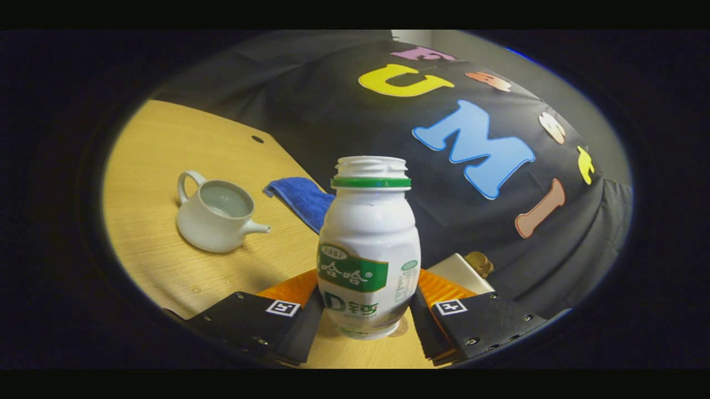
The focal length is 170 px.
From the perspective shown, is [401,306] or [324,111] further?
[324,111]

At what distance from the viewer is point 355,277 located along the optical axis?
0.259 feet

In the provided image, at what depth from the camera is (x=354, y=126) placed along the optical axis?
491 mm

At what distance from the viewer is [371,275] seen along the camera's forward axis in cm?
7.7

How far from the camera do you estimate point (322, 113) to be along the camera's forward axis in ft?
1.692

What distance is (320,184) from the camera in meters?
0.567

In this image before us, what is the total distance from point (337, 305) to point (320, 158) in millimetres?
545

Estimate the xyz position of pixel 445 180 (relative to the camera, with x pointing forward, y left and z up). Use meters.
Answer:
(0.456, -0.278, 0.112)

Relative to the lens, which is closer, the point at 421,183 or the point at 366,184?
the point at 366,184

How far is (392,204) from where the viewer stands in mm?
82

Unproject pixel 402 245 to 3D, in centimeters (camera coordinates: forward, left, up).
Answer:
(7.9, -2.3, -1.8)

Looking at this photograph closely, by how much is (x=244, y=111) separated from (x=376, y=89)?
0.581 meters

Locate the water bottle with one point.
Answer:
[369, 249]

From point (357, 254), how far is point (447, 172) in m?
0.499

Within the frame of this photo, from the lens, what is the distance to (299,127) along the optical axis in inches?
21.69

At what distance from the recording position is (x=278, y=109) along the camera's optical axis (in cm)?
50.3

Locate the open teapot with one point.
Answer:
(216, 217)

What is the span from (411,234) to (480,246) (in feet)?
1.873
